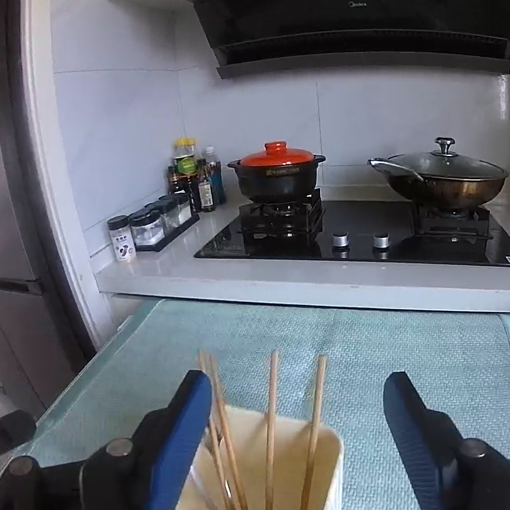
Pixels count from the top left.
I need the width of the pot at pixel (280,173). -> 21 centimetres
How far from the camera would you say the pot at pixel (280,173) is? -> 84 centimetres
